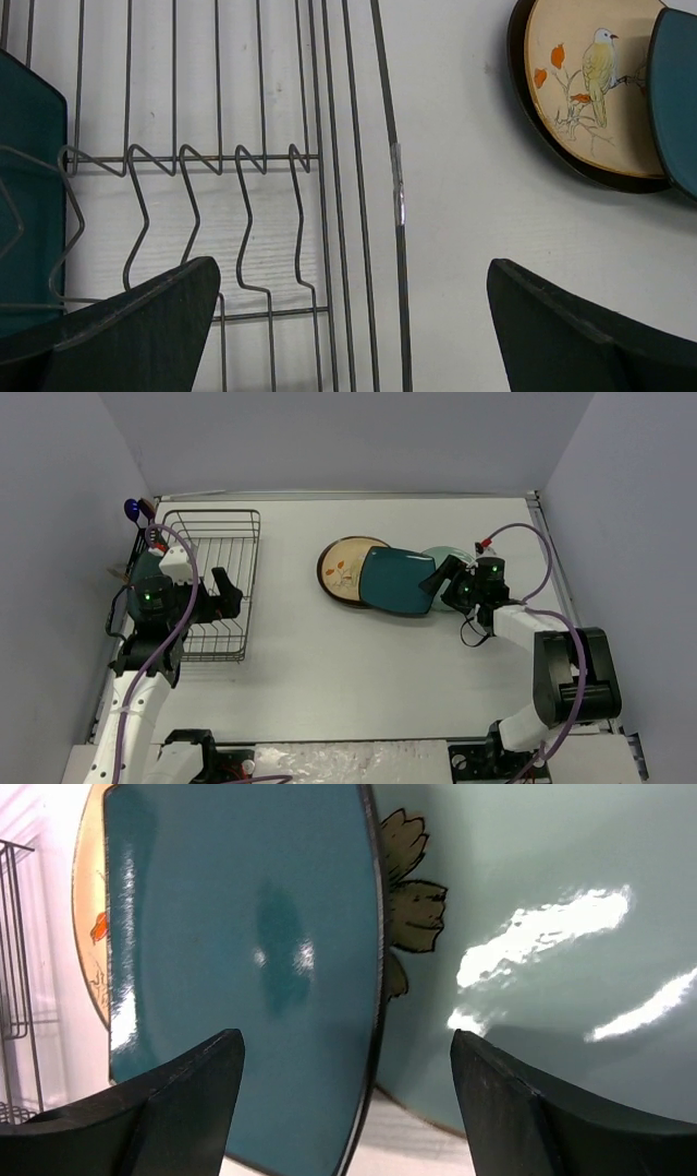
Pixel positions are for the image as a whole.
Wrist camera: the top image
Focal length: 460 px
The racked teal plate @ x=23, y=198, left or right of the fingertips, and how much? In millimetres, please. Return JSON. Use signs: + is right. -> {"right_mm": -187}
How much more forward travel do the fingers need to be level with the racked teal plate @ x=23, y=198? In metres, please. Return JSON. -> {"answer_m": 0.084}
